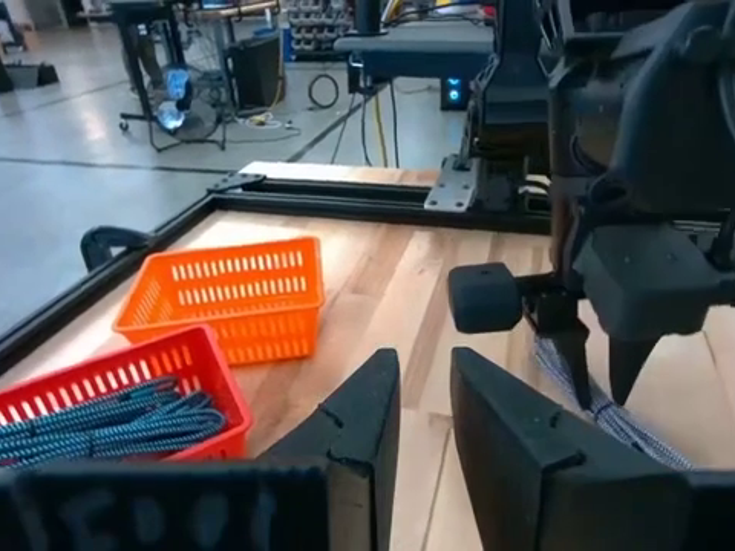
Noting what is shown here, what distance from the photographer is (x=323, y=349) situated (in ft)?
1.37

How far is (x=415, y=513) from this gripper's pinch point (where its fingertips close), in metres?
0.21

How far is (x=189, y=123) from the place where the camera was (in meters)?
4.11

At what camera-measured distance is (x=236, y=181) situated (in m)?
0.71

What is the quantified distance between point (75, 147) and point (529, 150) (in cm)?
454.7

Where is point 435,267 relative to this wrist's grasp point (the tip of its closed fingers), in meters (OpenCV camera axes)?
(0.058, -0.029, 0.407)

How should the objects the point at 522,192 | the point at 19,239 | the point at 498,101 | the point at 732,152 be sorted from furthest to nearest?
1. the point at 19,239
2. the point at 522,192
3. the point at 498,101
4. the point at 732,152

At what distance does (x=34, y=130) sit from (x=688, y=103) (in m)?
5.65

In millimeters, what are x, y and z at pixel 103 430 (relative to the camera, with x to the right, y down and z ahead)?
(-152, 90, 287)

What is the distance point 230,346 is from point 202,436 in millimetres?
93

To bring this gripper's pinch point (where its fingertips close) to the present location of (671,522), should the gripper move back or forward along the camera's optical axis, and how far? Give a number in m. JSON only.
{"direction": "back", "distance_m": 0.073}

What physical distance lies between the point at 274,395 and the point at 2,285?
8.265 ft

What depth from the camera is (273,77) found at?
15.502 ft

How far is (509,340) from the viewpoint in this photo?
40.8 cm

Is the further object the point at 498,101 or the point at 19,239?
the point at 19,239

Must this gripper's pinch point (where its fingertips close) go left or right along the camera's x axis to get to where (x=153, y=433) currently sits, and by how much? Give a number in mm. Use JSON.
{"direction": "left", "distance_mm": 140}

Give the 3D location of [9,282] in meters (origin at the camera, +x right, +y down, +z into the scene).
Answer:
(-1.668, 0.032, 2.331)

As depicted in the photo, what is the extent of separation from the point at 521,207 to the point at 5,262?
2.77m

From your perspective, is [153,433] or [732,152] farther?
[153,433]

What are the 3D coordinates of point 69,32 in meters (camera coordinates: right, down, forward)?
(-3.590, -2.927, 6.029)

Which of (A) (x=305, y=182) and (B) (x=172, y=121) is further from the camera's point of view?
(B) (x=172, y=121)

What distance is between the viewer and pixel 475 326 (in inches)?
11.86

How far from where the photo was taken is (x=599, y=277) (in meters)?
0.24

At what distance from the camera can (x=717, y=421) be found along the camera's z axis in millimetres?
321

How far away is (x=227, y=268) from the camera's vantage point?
18.24 inches

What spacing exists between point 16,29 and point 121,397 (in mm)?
6836

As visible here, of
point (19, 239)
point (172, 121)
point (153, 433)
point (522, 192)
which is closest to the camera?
point (153, 433)
